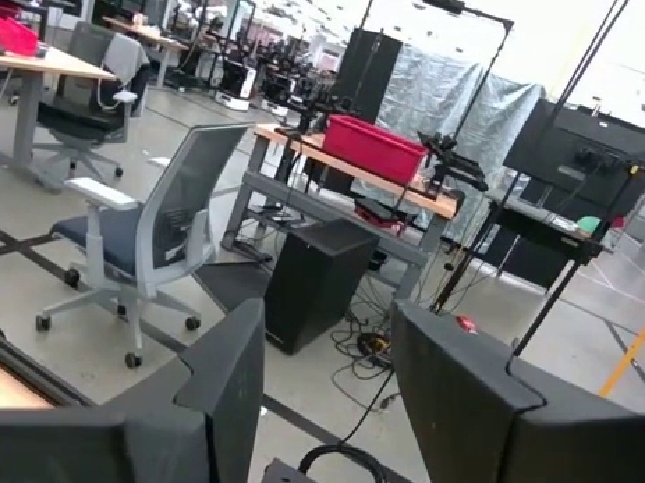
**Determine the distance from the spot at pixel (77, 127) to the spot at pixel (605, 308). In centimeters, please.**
roughly 539.0 cm

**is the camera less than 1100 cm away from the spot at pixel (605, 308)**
Yes

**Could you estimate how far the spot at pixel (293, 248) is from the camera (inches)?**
Maybe 78.5 in.

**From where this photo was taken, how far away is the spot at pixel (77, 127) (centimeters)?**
Approximately 267.9 cm.

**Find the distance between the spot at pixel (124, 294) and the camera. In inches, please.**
That's 66.8 in.

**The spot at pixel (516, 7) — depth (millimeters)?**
3984 mm from the camera.

